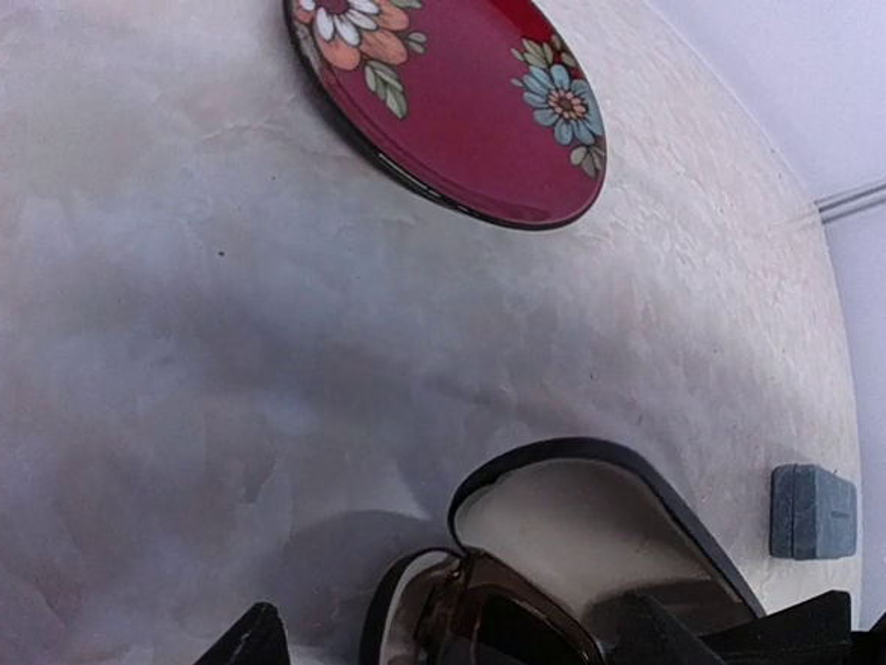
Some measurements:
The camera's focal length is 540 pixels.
The vertical component of the lid at (464, 97)'s offset from the gripper axis, in the wrist image, is 97 mm up.
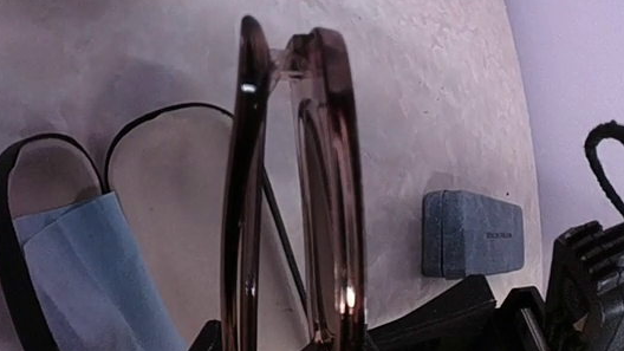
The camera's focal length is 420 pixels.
The vertical component of the light-blue cloth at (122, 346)'s offset from the gripper axis, in the wrist image, is 36 mm down.
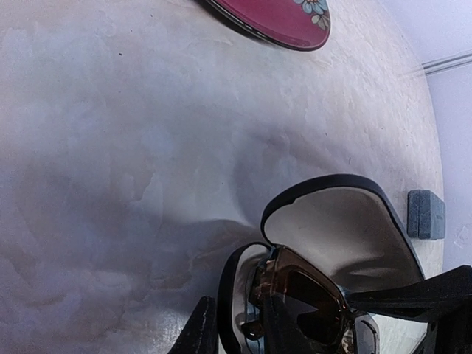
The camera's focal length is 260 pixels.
The vertical component of the lid at (338, 220)'s offset from the gripper axis, in the wrist image, is 11 mm up.
